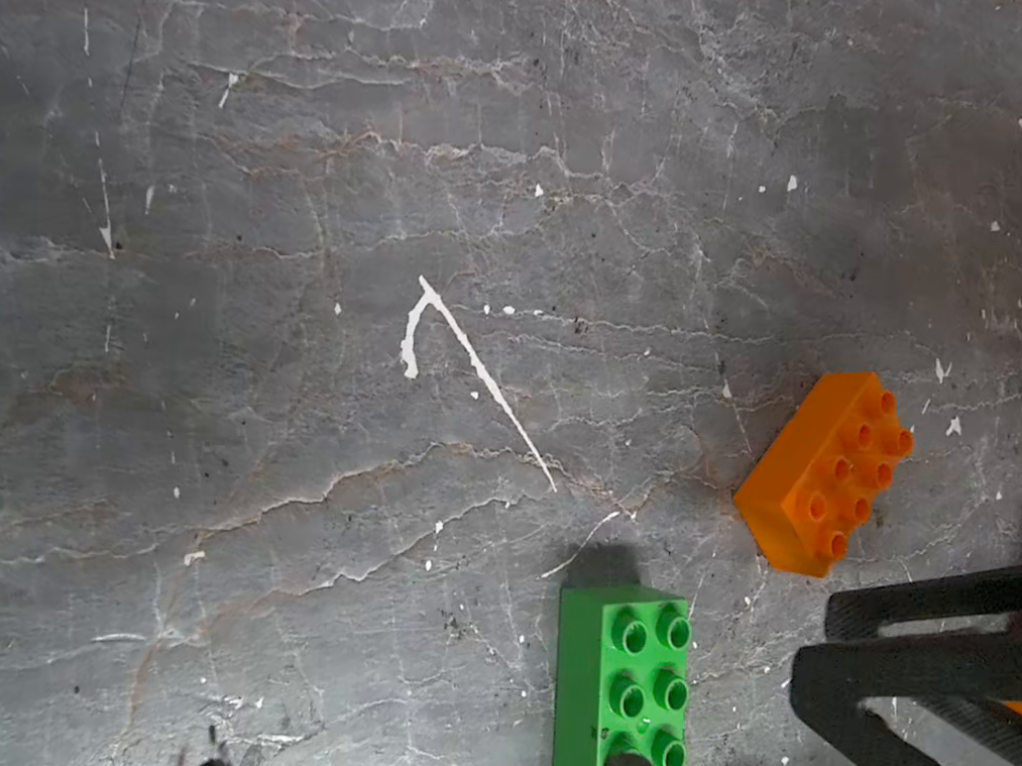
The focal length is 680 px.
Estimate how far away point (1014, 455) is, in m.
0.309
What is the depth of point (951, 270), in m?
0.287
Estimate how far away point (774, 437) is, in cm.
23.9
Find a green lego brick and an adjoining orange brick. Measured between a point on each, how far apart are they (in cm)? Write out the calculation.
Green lego brick: at (622, 625), depth ≈ 18.0 cm
Adjoining orange brick: at (811, 490), depth ≈ 21.6 cm
Offset in the image plane ≈ 7.7 cm
Depth offset = 21.6 - 18.0 = 3.6 cm
Total distance = sqrt(offset in the image plane^2 + depth offset^2) = sqrt(7.7^2 + 3.6^2) = 8.5 cm
